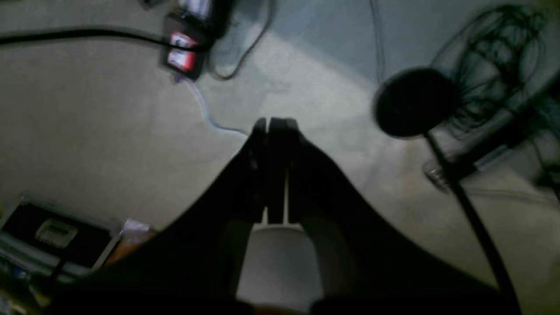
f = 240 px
Which is at a greater distance from the camera, pixel (71, 112) or pixel (451, 42)? -> I'd go with pixel (71, 112).
Pixel (284, 58) to pixel (299, 81), how far in m? Roughly is fine. -> I get 0.03 m.
What is the distance between the camera and pixel (293, 106) in m? Roughly is fine. -> Somewhere near 0.32 m.
